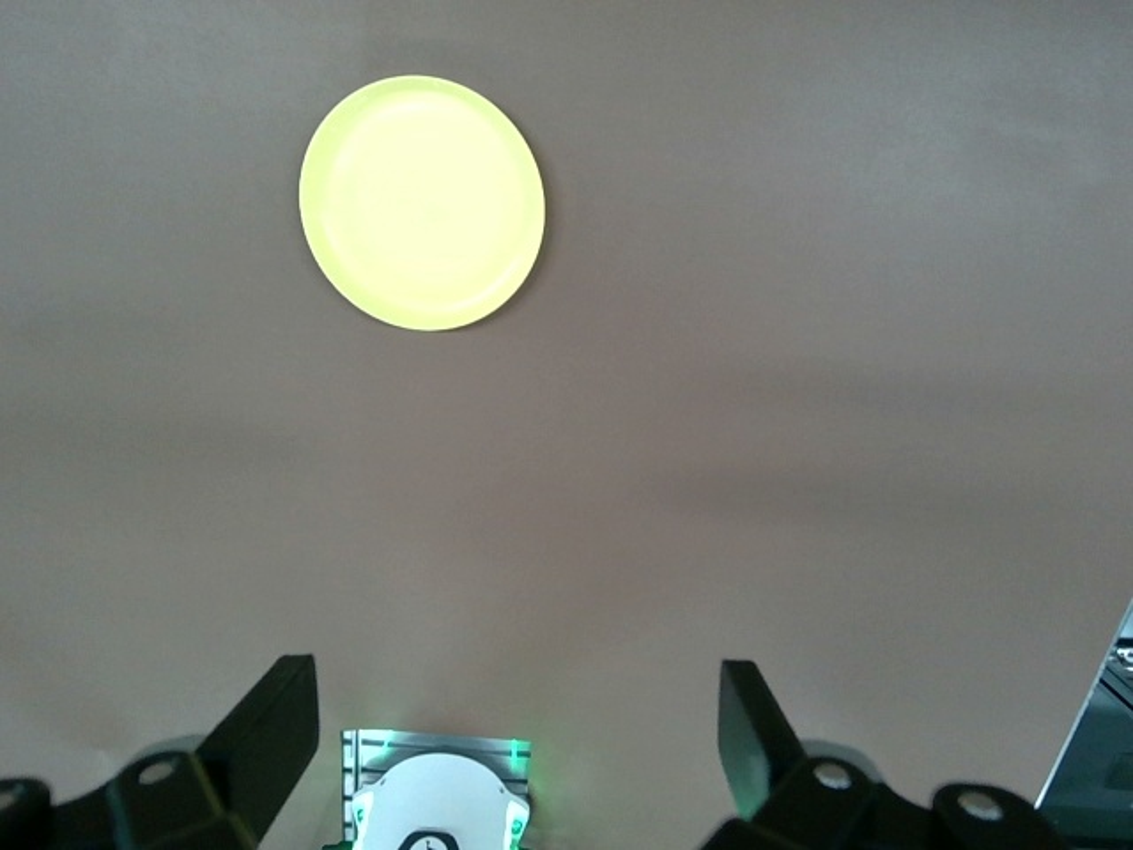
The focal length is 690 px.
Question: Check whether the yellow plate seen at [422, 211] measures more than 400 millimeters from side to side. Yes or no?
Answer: No.

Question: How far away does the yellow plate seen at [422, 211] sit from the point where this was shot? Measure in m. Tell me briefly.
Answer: Along the camera's viewing axis, the yellow plate seen at [422, 211] is 0.533 meters out.

